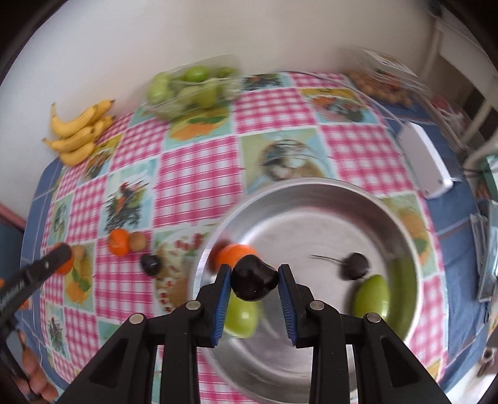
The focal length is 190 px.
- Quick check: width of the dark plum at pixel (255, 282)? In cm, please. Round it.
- 3 cm.
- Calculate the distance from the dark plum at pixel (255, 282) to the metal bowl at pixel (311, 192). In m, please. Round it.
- 0.12 m.
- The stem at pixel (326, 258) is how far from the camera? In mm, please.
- 189 mm.
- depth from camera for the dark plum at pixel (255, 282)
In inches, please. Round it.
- 4 in.
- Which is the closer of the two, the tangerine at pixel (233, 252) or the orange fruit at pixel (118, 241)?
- The tangerine.
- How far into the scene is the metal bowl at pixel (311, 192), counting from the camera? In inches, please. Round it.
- 8 in.
